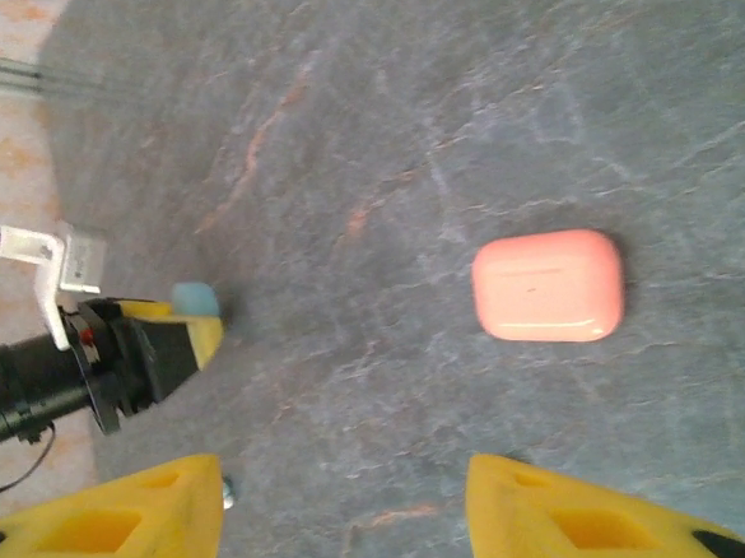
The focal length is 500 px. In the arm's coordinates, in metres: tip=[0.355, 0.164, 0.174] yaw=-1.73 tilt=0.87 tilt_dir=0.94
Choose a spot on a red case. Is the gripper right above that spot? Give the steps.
Red case: at (550, 286)
Where the gripper would land: (622, 350)
Error right in the picture ≈ -0.022 m
Error up in the picture ≈ 0.026 m
Picture right, in the arm's axes = (cos(yaw), sin(yaw)) = (cos(-1.73), sin(-1.73)) = (-0.159, -0.987)
Picture up, in the arm's axes = (-sin(yaw), cos(yaw)) = (0.987, -0.159)
Move = error right × picture right + error up × picture up = -0.022 × (-0.159, -0.987) + 0.026 × (0.987, -0.159) = (0.029, 0.018) m
Goal = tip + move = (0.355, 0.164) + (0.029, 0.018) = (0.384, 0.182) m
Distance to move = √(0.029² + 0.018²) = 0.034 m
Lined up (within 0.02 m)? 0.034 ≥ 0.02, so no
